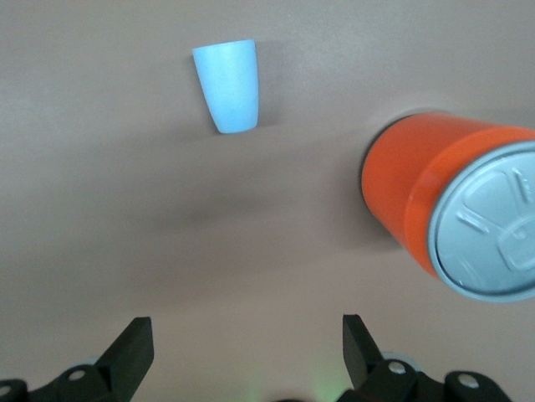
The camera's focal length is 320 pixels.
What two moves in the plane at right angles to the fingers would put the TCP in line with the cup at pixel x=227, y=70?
3.5 cm left and 18.4 cm up should do it.
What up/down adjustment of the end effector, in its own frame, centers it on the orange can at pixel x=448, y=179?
The gripper's vertical error to the orange can at pixel x=448, y=179, expressed in its own frame, is 6.5 cm up.
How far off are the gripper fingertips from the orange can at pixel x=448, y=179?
23.3 cm in a straight line.
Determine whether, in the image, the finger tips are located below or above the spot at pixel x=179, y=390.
In the image, the finger tips are above the spot at pixel x=179, y=390.
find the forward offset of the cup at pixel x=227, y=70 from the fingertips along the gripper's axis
22.6 cm or so.
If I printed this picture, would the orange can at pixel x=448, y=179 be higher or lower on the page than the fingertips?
The orange can at pixel x=448, y=179 is higher in the picture.
